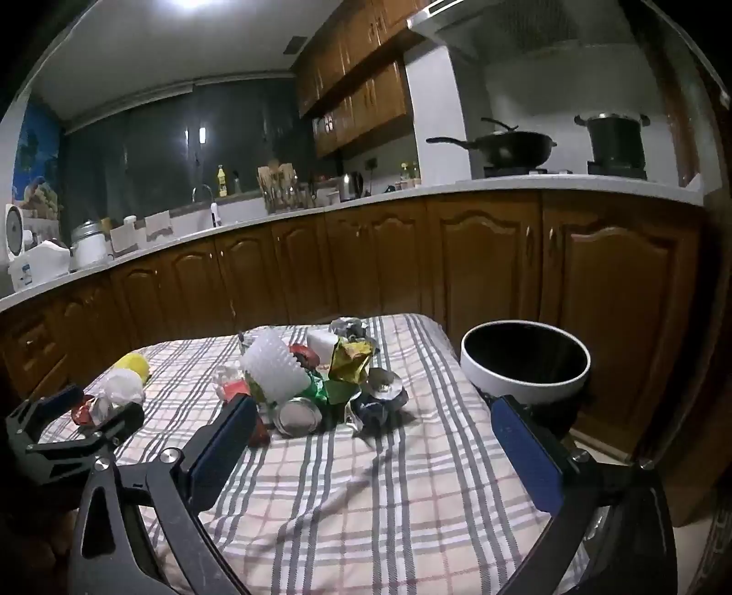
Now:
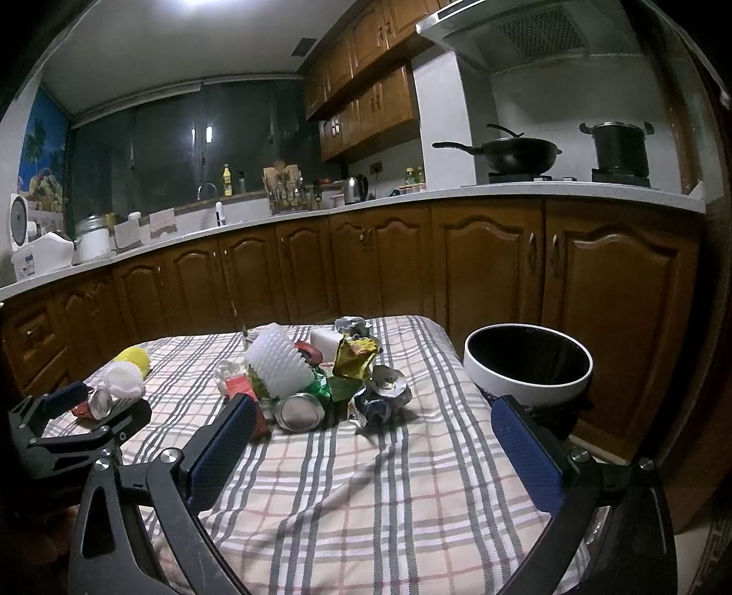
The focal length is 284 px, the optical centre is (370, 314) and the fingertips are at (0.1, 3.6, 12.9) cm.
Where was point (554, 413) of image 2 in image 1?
[554, 408]
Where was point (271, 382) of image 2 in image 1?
[267, 387]
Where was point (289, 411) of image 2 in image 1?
[287, 416]
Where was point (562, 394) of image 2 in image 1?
[560, 392]
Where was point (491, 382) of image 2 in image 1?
[488, 382]
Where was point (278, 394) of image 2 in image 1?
[276, 398]
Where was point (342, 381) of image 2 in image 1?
[339, 384]
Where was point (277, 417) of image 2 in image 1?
[275, 421]
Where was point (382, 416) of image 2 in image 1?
[378, 418]
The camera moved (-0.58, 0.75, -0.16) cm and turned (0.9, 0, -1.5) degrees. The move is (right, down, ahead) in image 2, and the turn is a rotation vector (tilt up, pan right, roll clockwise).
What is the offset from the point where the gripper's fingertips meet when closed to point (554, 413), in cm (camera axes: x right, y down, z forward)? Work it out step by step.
In image 1: (554, 408)
Lens distortion: too large to triangulate
Depth by eye ~ 26.7 cm
Right of the camera ~ 21.7 cm
Down from the camera ~ 11.7 cm
Offset = (right, down, depth) - fingertips = (21.7, 11.7, 26.7) - (0.1, 3.6, 12.9) = (21.6, 8.1, 13.8) cm
Between the fingers? no
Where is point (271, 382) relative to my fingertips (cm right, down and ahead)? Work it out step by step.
In image 1: (267, 387)
Lens distortion: small
Corrected for the turn = (267, 387) rotated by (-0.9, 0, 1.5) degrees = (265, 389)
Parallax in y = 389 - 382 = 7 px, too small to triangulate
Depth by eye ~ 28.0 cm
Right of the camera ~ -10.5 cm
Down from the camera ~ 7.2 cm
Offset = (right, down, depth) - fingertips = (-10.5, 7.2, 28.0) - (0.1, 3.6, 12.9) = (-10.6, 3.6, 15.1) cm
Between the fingers? no
